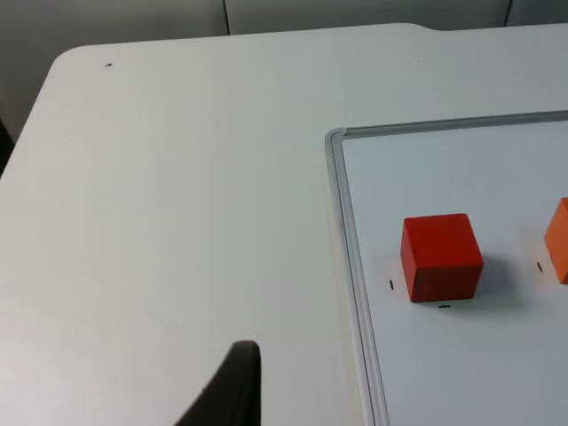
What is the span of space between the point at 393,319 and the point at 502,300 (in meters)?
0.09

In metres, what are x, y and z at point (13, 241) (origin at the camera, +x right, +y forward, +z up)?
(-0.261, 0.525, -0.018)

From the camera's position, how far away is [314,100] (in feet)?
2.12

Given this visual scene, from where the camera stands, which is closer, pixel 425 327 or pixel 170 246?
pixel 425 327

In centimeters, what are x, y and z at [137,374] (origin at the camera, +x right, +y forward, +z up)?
(-11.6, 42.3, -11.7)

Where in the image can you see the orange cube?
(560, 240)

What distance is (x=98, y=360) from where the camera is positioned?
1.423 ft

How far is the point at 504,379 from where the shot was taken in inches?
15.69

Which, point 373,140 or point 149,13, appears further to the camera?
point 149,13

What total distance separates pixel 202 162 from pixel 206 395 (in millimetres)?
511

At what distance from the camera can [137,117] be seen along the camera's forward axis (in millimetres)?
648

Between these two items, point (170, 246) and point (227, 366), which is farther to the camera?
point (170, 246)

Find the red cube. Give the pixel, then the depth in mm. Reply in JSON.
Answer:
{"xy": [440, 256], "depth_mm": 409}

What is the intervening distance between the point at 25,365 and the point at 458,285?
347mm

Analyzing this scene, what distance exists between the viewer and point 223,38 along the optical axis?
29.75 inches

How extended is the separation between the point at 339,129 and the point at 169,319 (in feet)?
0.93

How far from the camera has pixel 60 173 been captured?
1.930ft

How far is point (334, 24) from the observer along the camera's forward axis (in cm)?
79.7

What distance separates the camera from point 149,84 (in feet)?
2.27
